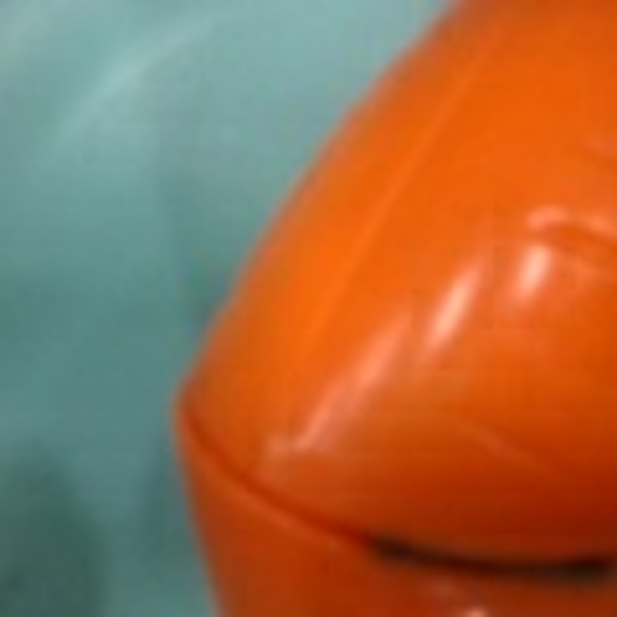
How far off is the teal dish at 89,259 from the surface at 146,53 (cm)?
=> ~1.9 cm
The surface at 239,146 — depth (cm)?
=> ~7.0 cm
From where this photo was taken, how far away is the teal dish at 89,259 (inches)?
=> ~2.9 in
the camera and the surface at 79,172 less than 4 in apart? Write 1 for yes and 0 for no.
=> 1
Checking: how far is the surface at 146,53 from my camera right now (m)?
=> ~0.067 m
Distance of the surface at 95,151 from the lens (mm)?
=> ~70 mm
